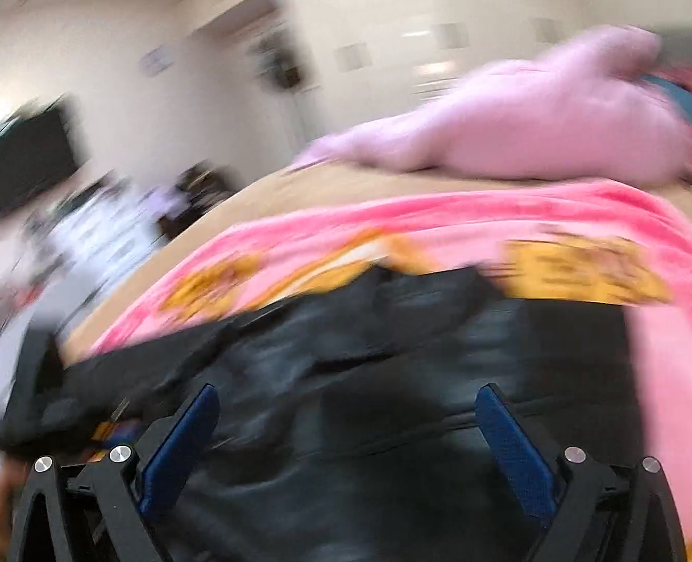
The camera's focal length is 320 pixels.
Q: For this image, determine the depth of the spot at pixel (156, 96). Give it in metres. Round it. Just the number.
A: 1.9
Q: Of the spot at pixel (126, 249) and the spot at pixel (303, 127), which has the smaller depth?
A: spot at pixel (126, 249)
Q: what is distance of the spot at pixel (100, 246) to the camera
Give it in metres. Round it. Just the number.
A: 1.3
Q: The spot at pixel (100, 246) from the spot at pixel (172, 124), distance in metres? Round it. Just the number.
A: 1.4
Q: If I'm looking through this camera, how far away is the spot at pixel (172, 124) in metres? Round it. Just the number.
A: 2.1
